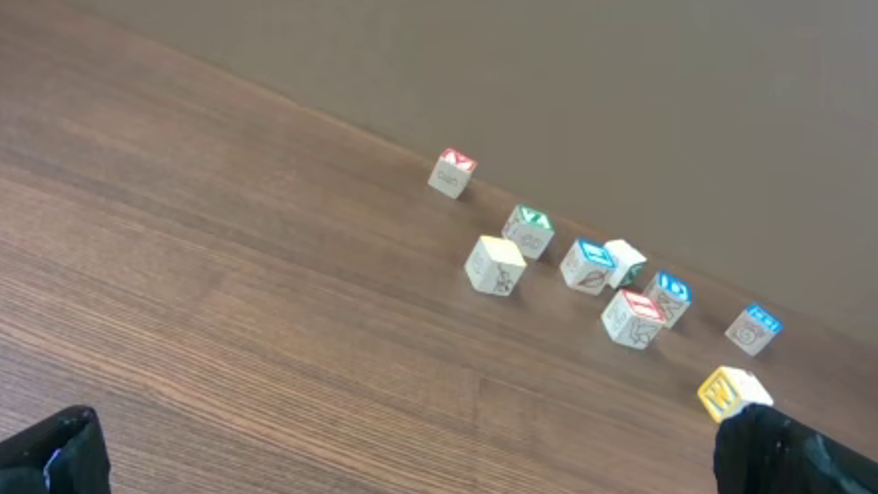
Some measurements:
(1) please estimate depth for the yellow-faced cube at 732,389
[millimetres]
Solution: 446 millimetres
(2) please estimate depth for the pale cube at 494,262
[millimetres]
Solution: 459 millimetres
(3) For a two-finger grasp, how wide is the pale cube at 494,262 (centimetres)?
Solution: 3.9 centimetres
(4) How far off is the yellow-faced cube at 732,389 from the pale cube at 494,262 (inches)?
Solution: 7.4 inches
